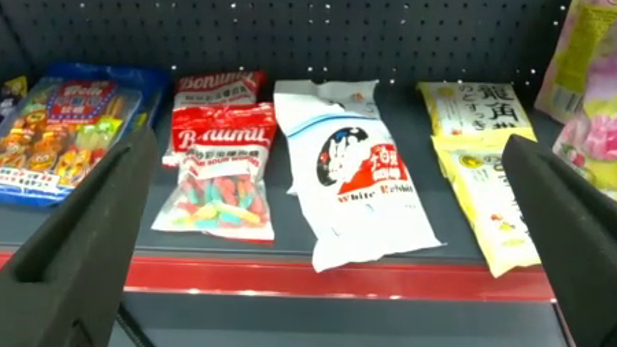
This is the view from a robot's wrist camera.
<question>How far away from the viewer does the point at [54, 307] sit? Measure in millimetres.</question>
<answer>about 74 millimetres</answer>
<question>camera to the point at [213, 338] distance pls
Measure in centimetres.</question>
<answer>about 73.7 centimetres</answer>
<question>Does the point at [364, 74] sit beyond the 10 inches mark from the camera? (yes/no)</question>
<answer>yes</answer>
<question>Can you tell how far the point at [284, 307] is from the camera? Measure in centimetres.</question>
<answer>about 76.9 centimetres</answer>
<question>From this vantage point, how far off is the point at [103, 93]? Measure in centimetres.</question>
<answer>about 53.3 centimetres</answer>
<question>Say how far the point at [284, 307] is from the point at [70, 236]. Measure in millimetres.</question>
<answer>about 714 millimetres</answer>
